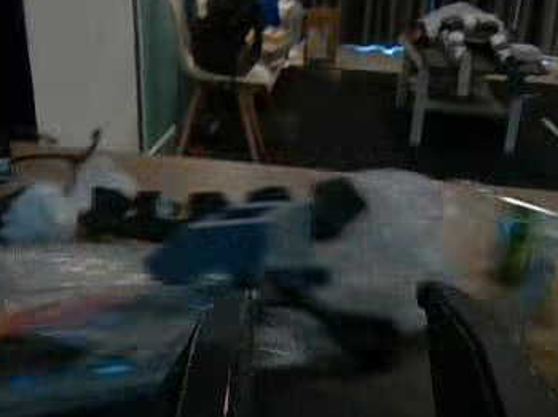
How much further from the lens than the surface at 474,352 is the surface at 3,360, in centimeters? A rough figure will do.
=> 19cm.
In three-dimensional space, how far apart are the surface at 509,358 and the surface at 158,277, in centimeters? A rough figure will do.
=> 26cm.
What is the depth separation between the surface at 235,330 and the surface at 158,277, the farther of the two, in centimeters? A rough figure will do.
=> 24cm.
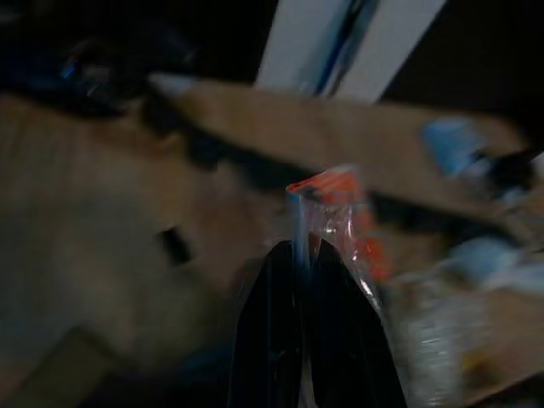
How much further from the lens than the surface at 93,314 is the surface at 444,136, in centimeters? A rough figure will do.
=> 20cm.
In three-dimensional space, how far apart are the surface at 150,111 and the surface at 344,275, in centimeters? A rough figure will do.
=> 28cm.
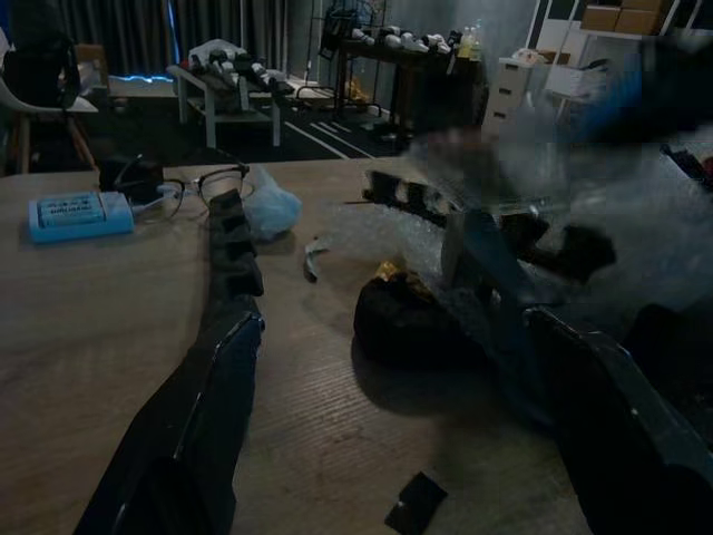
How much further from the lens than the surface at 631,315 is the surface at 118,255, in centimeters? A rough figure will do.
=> 10cm.
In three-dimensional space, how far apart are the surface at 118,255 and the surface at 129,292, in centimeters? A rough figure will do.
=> 6cm.
